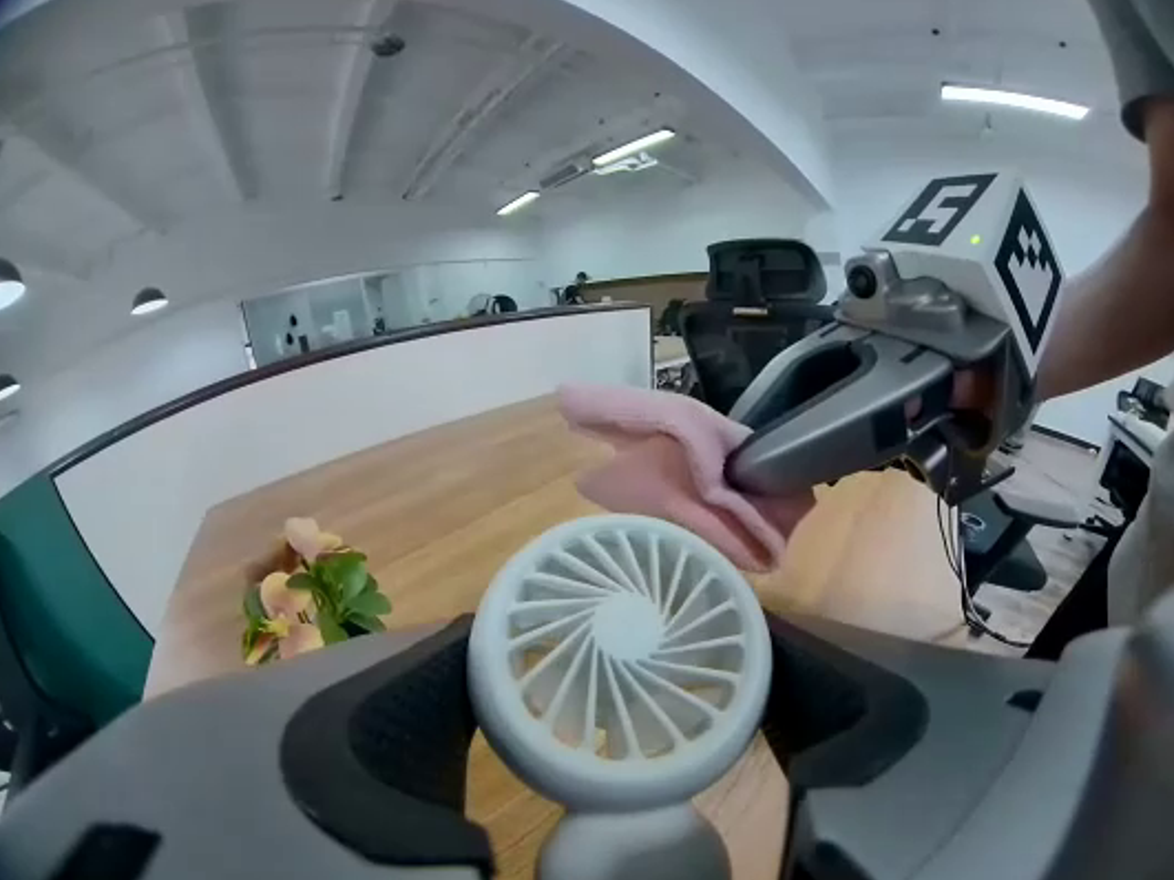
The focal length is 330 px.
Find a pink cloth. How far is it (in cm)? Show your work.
Position in the image: (673, 445)
Opposite edges: (564, 415), (798, 520)
Size in pixels = sqrt((798 - 564)^2 + (520 - 415)^2) = 256 px
True size: about 11.5 cm
Distance = focal length * true size / size in pixels = 330 * 11.5 / 256 = 14.8 cm
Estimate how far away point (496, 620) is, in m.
0.08
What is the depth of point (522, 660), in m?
0.08
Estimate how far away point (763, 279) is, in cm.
76.4
